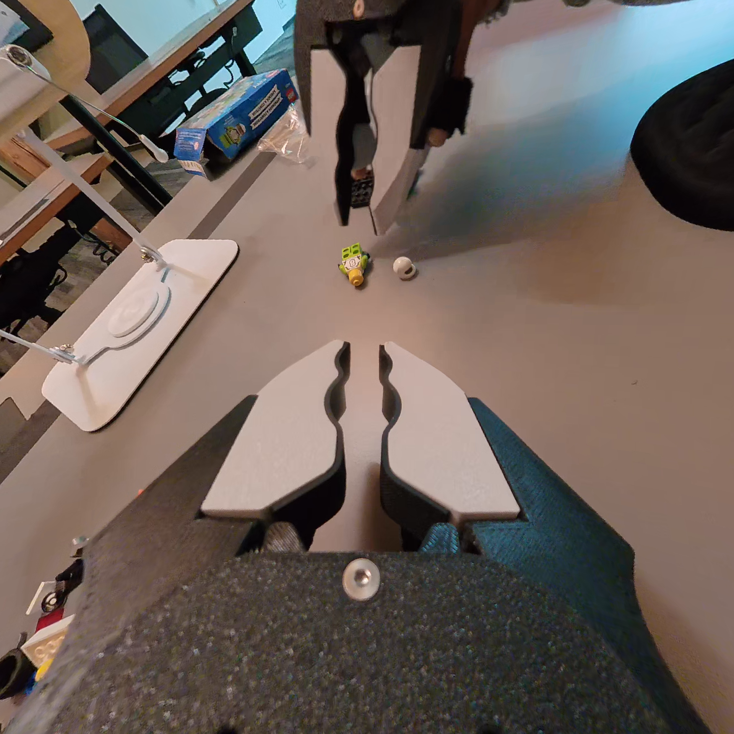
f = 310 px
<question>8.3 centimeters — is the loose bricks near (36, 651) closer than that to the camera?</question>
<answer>no</answer>
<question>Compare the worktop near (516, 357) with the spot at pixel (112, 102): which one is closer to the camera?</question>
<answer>The worktop near (516, 357) is in front.</answer>
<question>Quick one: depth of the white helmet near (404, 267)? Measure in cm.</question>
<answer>20.7 centimeters or so.</answer>
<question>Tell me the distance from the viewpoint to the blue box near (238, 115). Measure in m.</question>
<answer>0.448 meters, roughly.</answer>
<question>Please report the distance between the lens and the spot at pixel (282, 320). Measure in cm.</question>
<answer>I'd say 24.4 centimeters.</answer>
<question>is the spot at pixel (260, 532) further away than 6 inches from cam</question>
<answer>no</answer>
